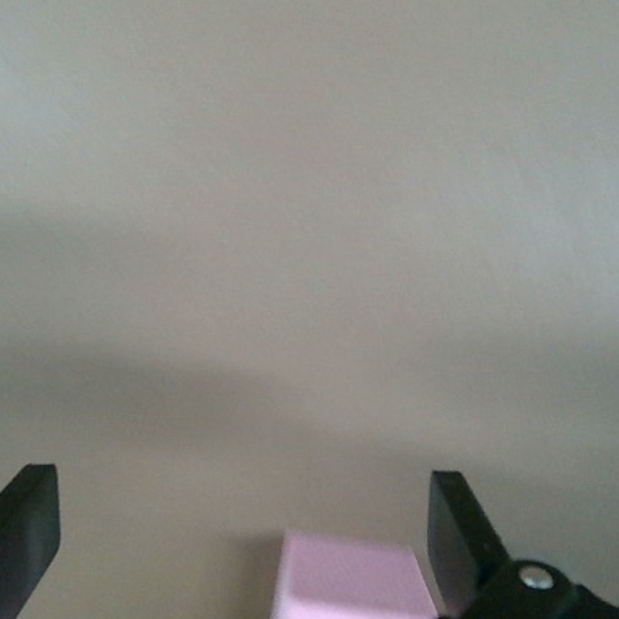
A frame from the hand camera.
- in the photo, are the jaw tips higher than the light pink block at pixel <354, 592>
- Yes.
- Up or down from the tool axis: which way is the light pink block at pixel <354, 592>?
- Move down.
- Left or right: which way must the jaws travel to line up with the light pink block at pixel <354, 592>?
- Right, judging by the image.
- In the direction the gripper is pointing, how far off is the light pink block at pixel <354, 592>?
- Still 8.4 centimeters.
